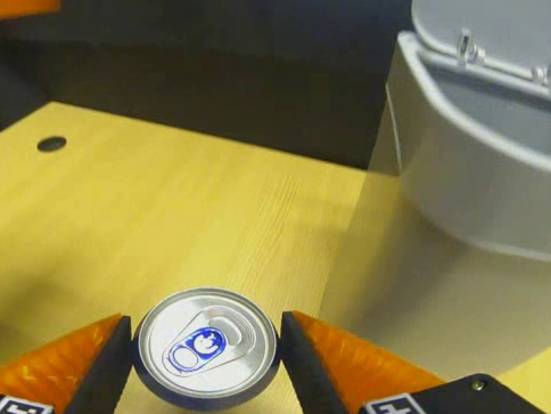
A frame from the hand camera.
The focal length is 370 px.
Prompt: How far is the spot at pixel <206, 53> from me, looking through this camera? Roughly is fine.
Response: 48 cm

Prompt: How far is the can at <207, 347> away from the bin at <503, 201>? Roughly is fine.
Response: 13 cm

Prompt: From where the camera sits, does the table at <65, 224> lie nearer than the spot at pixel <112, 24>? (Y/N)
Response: Y

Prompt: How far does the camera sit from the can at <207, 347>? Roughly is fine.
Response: 14 cm

